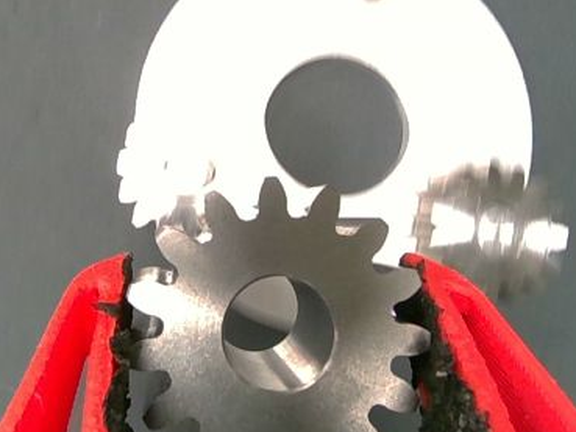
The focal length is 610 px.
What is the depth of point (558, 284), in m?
0.219
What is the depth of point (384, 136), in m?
0.219
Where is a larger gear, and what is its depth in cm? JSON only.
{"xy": [289, 398], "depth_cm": 7.9}
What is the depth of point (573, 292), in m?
0.219
